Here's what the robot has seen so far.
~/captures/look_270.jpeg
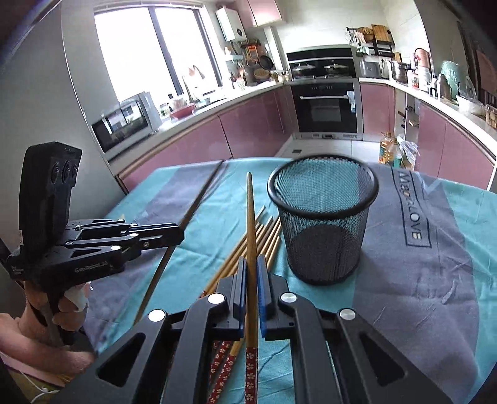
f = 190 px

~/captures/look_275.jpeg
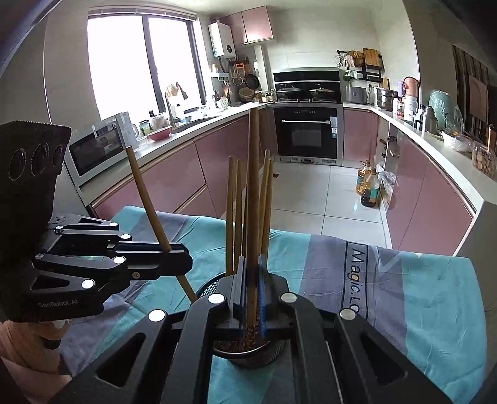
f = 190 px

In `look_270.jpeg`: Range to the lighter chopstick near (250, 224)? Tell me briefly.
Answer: Looks like 143 mm.
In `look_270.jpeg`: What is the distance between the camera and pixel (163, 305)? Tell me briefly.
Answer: 190 mm.
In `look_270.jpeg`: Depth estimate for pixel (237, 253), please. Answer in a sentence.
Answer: It's roughly 222 mm from the lens.
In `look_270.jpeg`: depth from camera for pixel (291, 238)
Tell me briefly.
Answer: About 152 mm from the camera.
